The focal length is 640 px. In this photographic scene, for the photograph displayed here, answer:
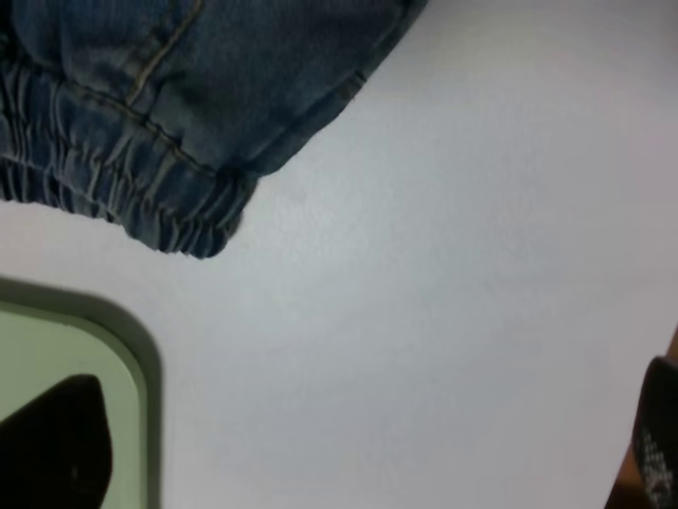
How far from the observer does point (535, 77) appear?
0.218m

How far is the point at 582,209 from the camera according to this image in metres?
0.233

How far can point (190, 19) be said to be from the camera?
0.222 meters

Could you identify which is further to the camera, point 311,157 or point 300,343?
point 300,343

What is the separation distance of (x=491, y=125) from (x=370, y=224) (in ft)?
0.188

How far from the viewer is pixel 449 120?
0.747ft

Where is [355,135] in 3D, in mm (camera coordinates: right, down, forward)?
(6, -42, 235)

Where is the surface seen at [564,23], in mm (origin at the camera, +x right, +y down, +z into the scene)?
(73, -73, 210)

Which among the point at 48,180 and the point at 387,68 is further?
the point at 48,180

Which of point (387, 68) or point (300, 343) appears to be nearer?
point (387, 68)

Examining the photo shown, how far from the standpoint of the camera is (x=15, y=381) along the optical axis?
299 mm

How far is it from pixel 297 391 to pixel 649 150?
0.170m

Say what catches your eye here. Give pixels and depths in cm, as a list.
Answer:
- tray [65,350]: 28.5 cm

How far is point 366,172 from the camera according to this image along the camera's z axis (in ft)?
0.789

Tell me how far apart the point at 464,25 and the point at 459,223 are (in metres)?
0.070

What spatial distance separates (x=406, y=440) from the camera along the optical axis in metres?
0.285

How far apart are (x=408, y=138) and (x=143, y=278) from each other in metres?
0.127

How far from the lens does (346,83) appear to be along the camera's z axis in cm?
21.8
